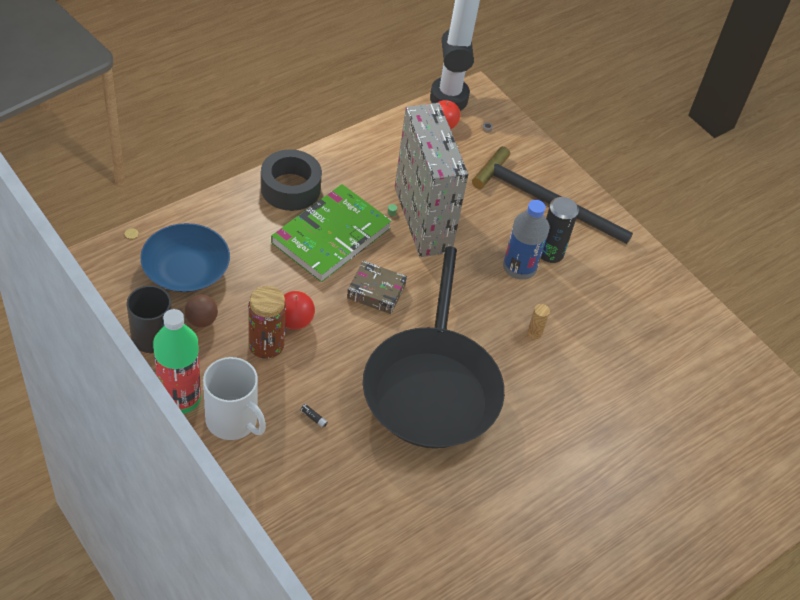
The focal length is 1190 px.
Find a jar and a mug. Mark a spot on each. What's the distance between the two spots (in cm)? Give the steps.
Jar: pixel (266, 322), depth ≈ 196.3 cm
Mug: pixel (232, 386), depth ≈ 197.1 cm
Difference in the image plane ≈ 12.0 cm
Depth difference = 197.1 - 196.3 = 0.8 cm
Straight-line distance = √(difference in the image plane² + depth difference²) = √(12.0² + 0.8²) = 12.0 cm
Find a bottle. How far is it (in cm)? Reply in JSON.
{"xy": [178, 361], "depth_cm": 185.0}
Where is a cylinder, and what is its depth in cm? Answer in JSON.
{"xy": [538, 321], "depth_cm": 209.6}
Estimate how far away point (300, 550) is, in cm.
184.1
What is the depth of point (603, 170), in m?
3.619
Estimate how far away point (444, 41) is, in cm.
238.0
